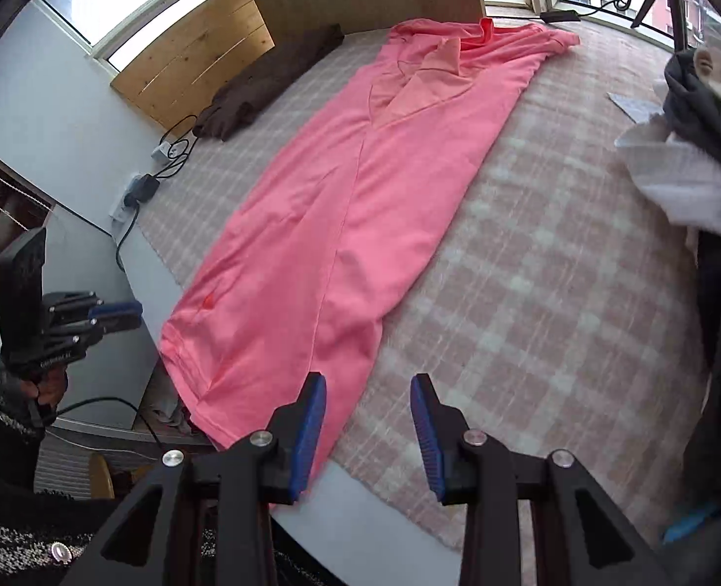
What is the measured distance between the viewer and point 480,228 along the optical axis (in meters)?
0.19

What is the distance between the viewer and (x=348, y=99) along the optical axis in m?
0.30

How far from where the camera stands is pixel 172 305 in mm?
313

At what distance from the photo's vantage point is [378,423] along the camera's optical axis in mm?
171

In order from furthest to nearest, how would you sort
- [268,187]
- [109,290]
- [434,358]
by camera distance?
[109,290] > [268,187] > [434,358]

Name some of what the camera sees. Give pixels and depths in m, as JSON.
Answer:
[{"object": "power strip", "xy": [120, 209], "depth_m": 0.536}, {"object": "garment", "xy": [346, 210], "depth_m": 0.234}]

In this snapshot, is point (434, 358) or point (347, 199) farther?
point (347, 199)

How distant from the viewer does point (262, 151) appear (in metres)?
0.35

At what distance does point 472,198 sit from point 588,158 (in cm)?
11.0

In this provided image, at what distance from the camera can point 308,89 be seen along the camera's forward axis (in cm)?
38.3

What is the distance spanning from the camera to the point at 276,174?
297mm

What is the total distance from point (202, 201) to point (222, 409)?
292mm

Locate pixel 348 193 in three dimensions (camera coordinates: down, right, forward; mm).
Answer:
(-82, -10, 240)

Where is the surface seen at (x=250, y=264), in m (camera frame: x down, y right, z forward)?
(-0.026, -0.100, 0.262)

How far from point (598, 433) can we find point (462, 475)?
0.396ft

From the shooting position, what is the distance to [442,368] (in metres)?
0.17

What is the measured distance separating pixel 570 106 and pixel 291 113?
1.145ft
